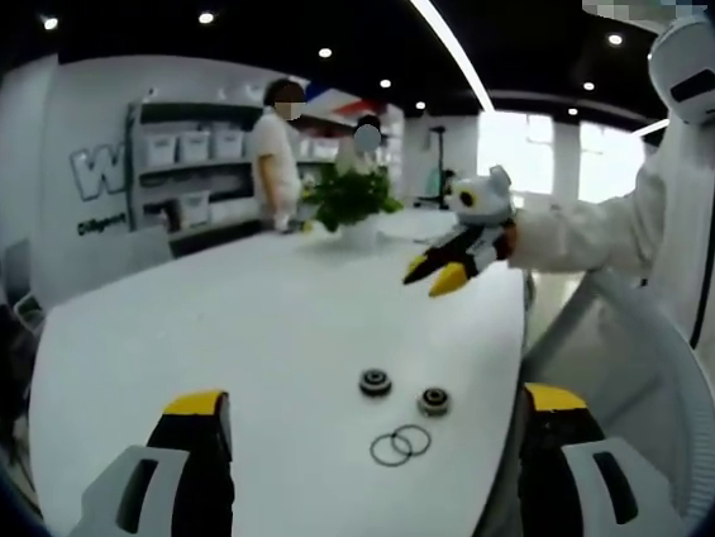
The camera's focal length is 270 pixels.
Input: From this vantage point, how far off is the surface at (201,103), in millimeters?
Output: 1652mm
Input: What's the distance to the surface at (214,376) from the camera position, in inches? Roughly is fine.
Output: 14in
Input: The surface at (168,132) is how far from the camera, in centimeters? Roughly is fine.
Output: 188cm
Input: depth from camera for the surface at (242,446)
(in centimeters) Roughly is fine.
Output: 24cm
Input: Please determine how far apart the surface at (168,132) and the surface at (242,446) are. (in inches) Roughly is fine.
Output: 110in
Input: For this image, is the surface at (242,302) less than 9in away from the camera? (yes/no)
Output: no
